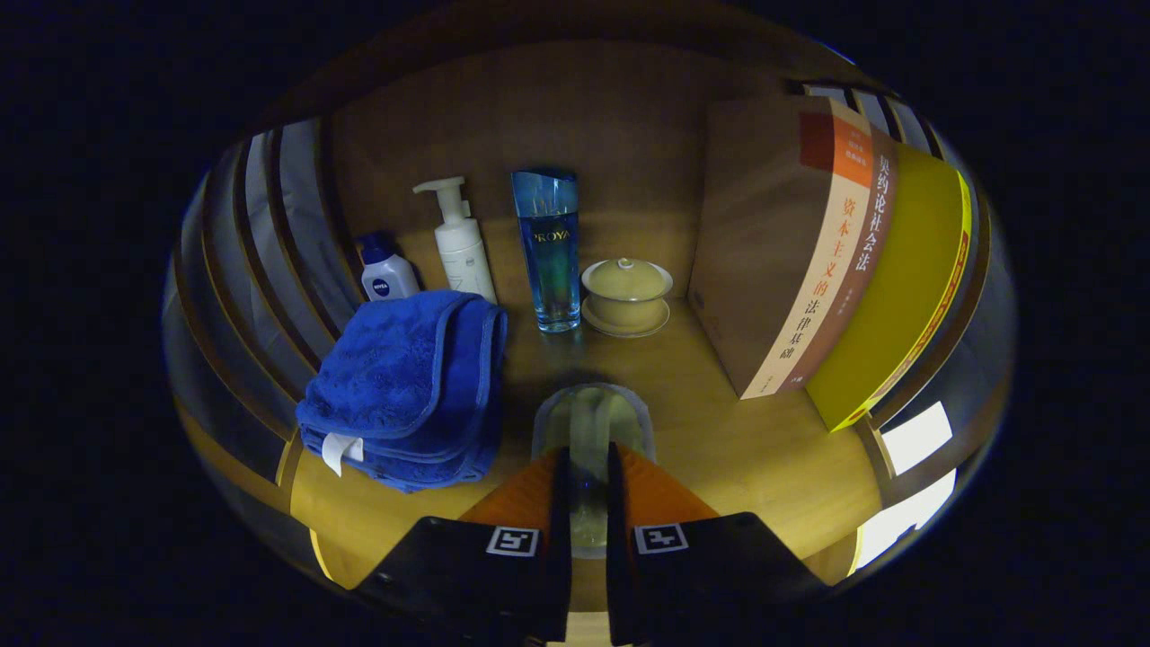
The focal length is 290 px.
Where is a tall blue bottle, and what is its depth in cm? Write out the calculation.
Position in the image: (549, 251)
Edge pixels: (524, 253), (578, 249)
Size in pixels = √((578 − 524)² + (253 − 249)²) = 54 px
Physical size ≈ 4.9 cm
Depth = focal length × physical size ÷ size in pixels = 290 × 4.9 ÷ 54 = 26.3 cm
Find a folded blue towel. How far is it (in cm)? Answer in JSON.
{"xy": [404, 385], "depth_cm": 17.5}
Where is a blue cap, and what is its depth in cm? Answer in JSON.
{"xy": [376, 248], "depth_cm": 26.7}
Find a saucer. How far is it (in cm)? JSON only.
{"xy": [625, 332], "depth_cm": 30.3}
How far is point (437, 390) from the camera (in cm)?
17.7
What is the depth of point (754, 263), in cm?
20.6
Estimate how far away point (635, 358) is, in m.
0.286
